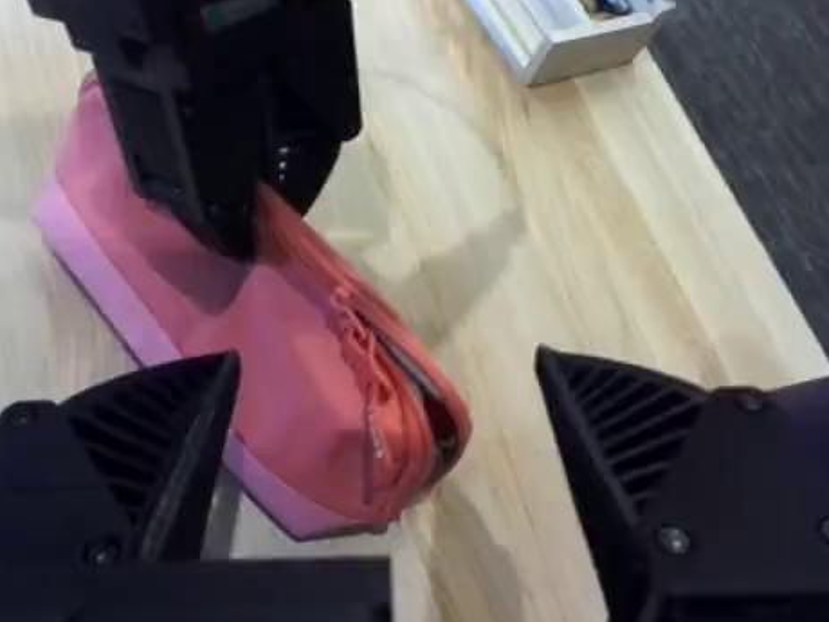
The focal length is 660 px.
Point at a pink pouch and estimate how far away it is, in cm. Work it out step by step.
Location: (350, 417)
Edge pixels: (77, 106), (406, 506)
Size in the image = √((406 − 77)² + (506 − 106)²) = 518 px
Actual size ≈ 21.1 cm
Depth = focal length × actual size / size in the image = 660 × 21.1 / 518 = 26.9 cm
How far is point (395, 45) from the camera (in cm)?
44.6
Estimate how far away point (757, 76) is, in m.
2.092
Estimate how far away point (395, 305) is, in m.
0.363
